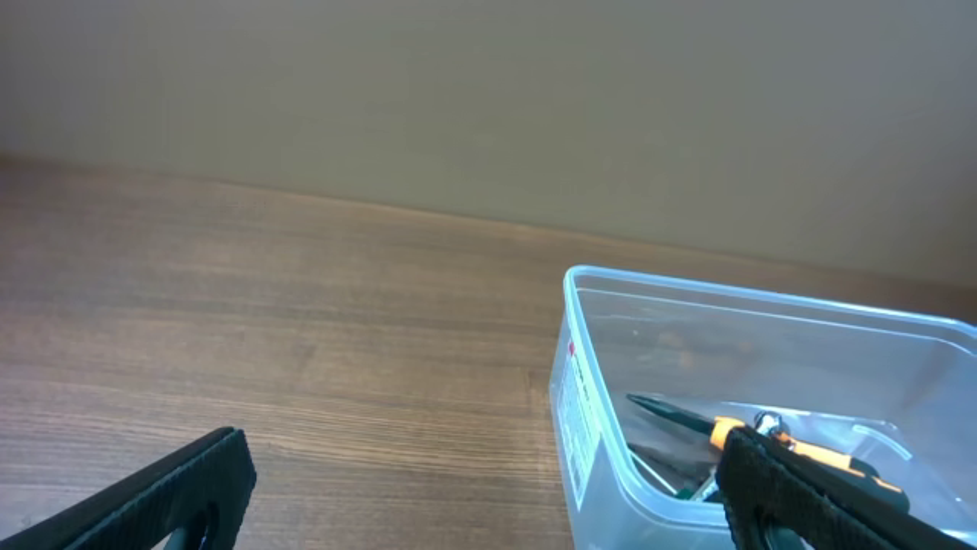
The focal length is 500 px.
Query: Looking at this frame, should the TCP go left to align with the container near 863,372?
Result: No.
Query: How much more forward travel do the fingers need to be level with the container near 863,372 in meters? Number only.
Result: 0.233
